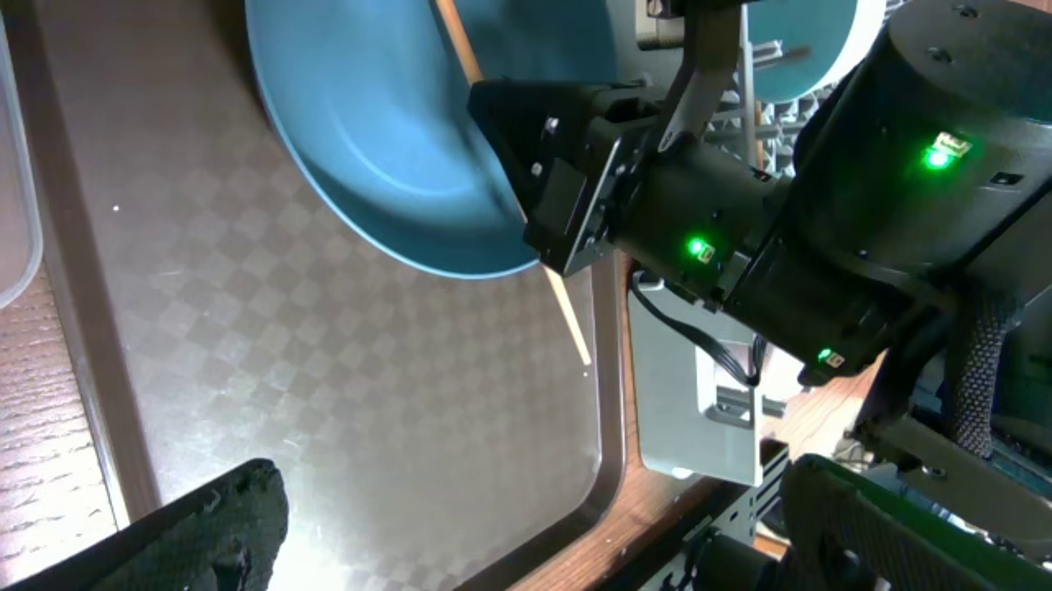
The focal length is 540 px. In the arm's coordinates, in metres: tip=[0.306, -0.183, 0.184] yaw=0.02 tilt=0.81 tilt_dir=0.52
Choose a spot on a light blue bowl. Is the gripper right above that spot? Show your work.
Light blue bowl: at (364, 84)
Going straight down, the gripper lands at: (237, 338)
Gap right in the picture ≈ 0.060 m
Gap up in the picture ≈ 0.120 m
Picture right, in the arm's axes = (cos(yaw), sin(yaw)) = (cos(0.02), sin(0.02)) = (1.000, 0.020)
Picture up, in the arm's axes = (-sin(yaw), cos(yaw)) = (-0.020, 1.000)
Move = gap right · picture right + gap up · picture up = 0.060 · (1.000, 0.020) + 0.120 · (-0.020, 1.000) = (0.058, 0.121) m
New position = tip + move = (0.306, -0.183) + (0.058, 0.121) = (0.364, -0.062) m
Length of the move = √(0.058² + 0.121²) = 0.134 m
Lined up (within 0.02 m)? 0.134 ≥ 0.02, so no
